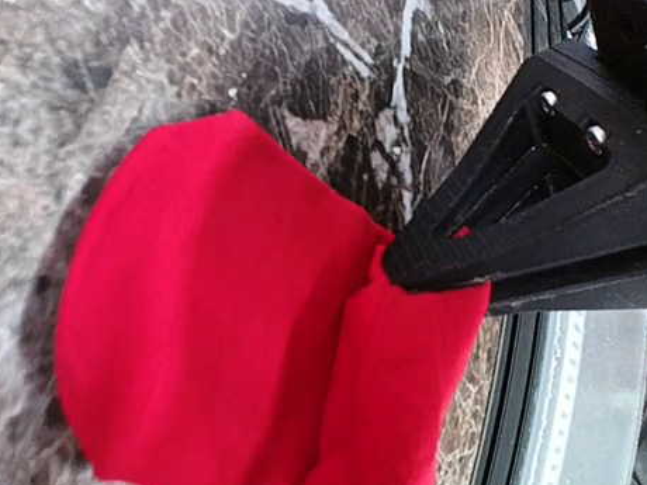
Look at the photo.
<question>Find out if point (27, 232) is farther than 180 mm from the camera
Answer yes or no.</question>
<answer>no</answer>
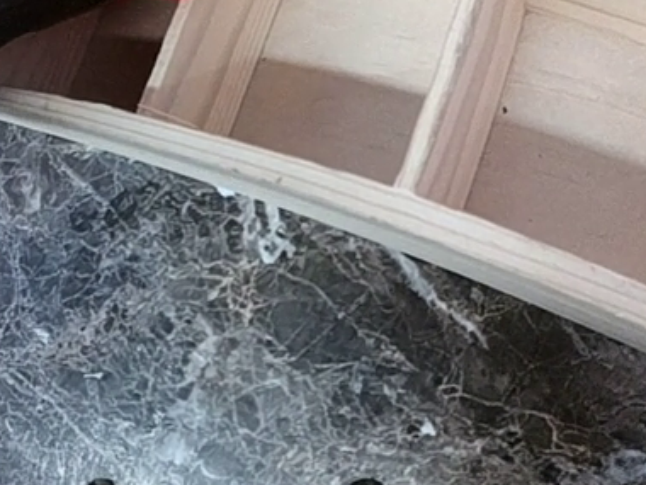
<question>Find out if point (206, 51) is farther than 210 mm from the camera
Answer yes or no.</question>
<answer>no</answer>
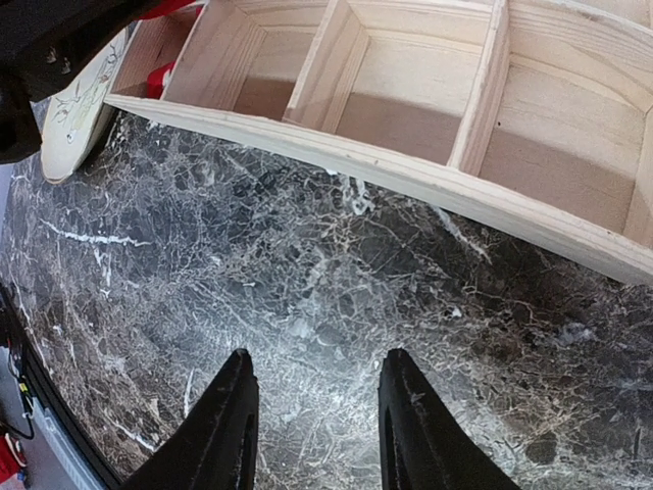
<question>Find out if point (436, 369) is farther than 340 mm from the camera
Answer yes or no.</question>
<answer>no</answer>
